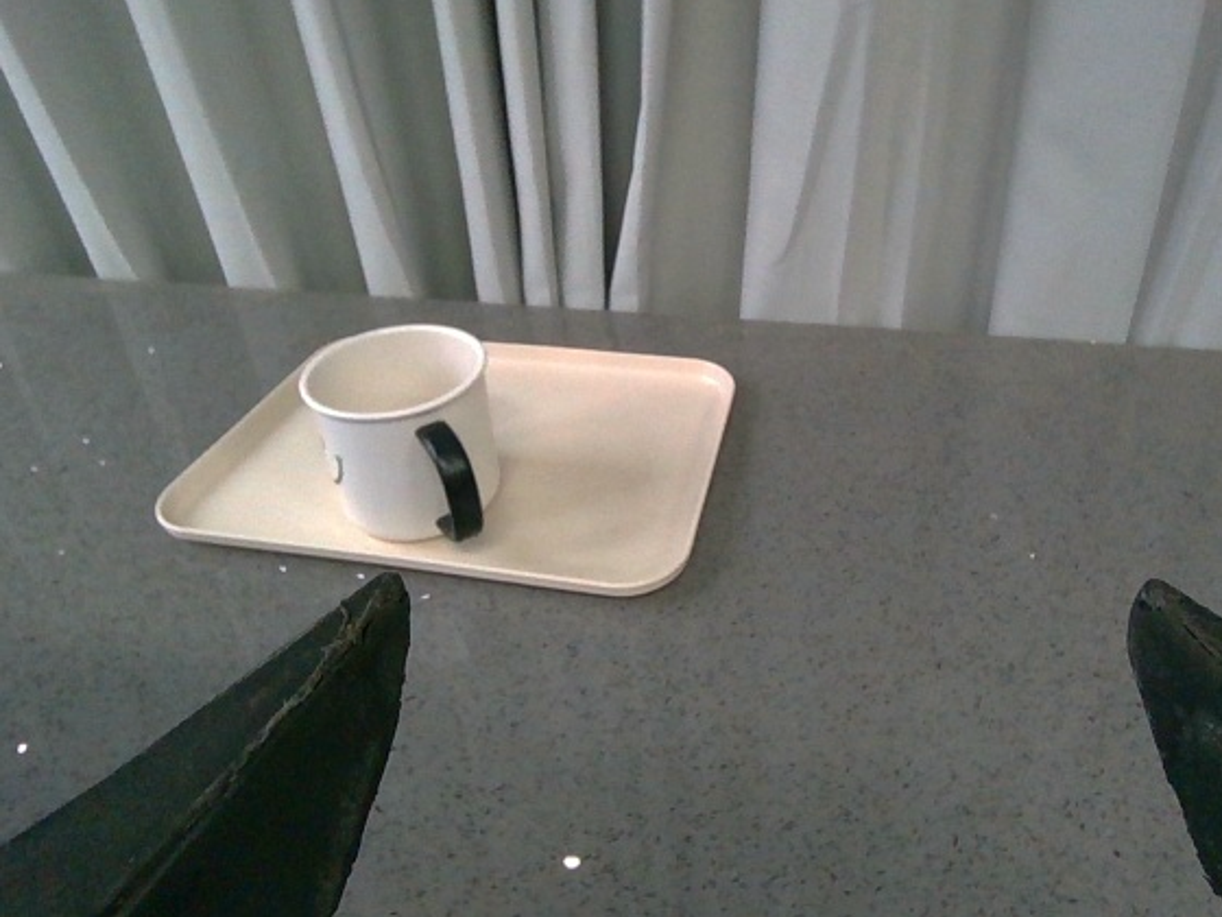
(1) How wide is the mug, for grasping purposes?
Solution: 8.0 centimetres
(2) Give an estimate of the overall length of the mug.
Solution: 11.7 centimetres
